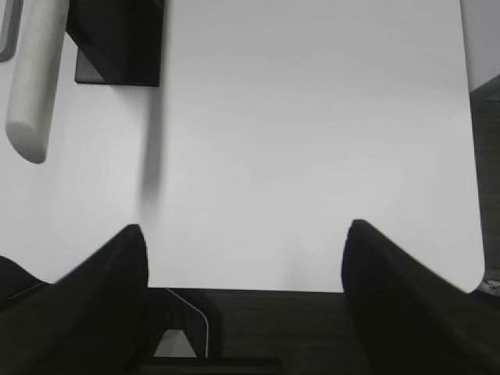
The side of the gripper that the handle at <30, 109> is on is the left.
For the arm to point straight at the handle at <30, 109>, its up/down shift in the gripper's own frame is 0.7 inches up.
